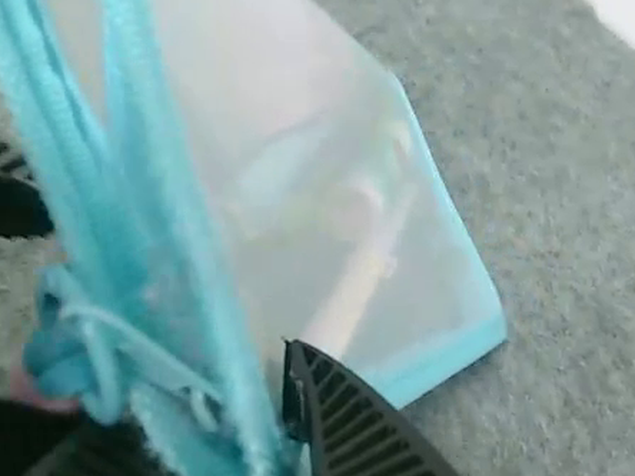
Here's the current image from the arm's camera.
Measured from the camera, is the point at 22,173 farther than the point at 356,197?
A: No
B: Yes
A: No
what's the real distance the point at 100,416 to the point at 359,183
A: 5 cm
B: 11 cm
C: 8 cm
D: 15 cm
D: 15 cm
how about the point at 100,416, is it farther than 22 cm from the camera
A: No
B: Yes
A: No
Give the depth of the point at 122,302 relative to the camera.
A: 6 cm
B: 10 cm
B: 10 cm
Judging from the image, how far is the point at 402,199 from the point at 122,302?
A: 15 cm
B: 8 cm
A: 15 cm
How far away does the point at 587,305 sit from the point where this was shot?
A: 12 cm
B: 54 cm
C: 26 cm
C: 26 cm
